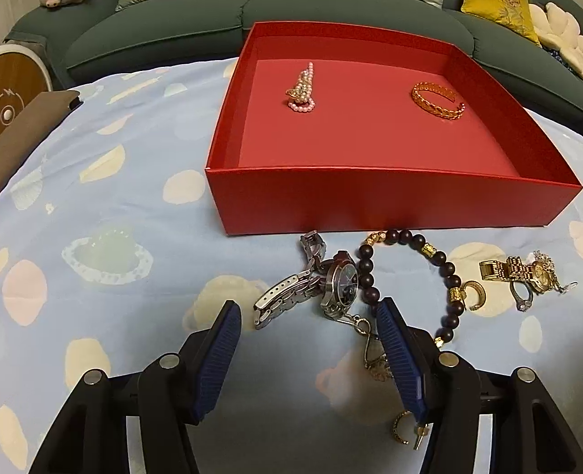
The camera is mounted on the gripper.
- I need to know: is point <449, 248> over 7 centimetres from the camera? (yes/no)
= yes
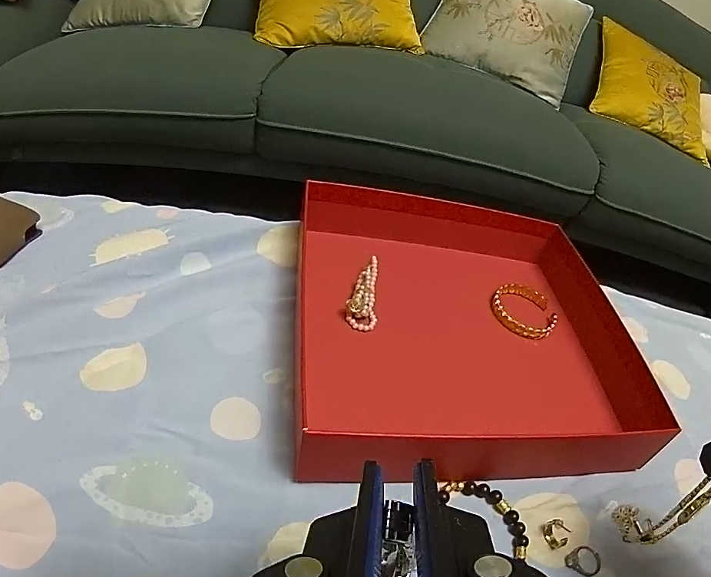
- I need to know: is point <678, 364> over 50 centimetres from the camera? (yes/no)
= no
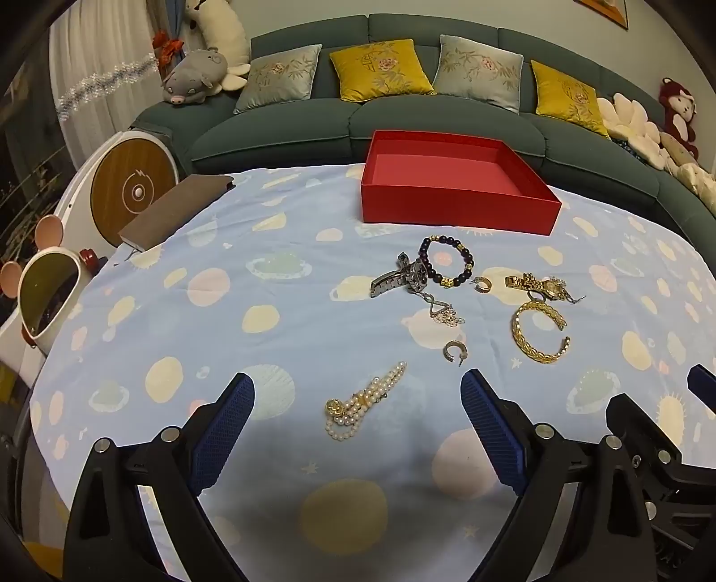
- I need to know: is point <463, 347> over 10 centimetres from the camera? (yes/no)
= yes
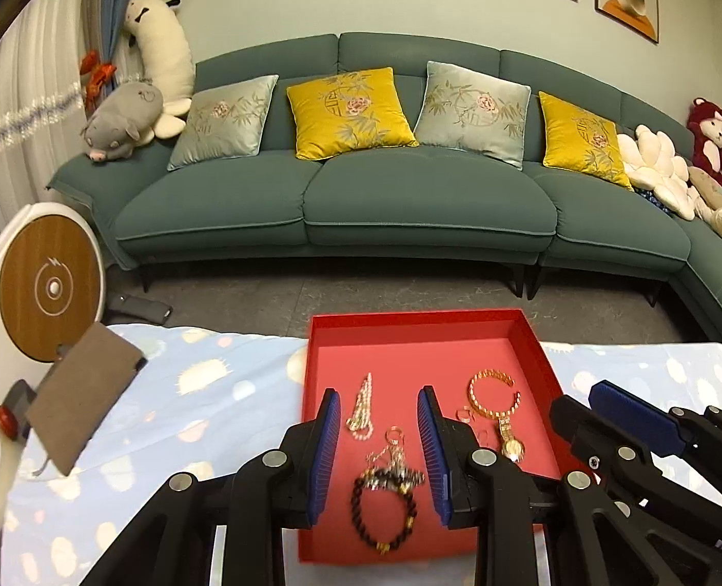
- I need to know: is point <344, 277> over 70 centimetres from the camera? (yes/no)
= yes
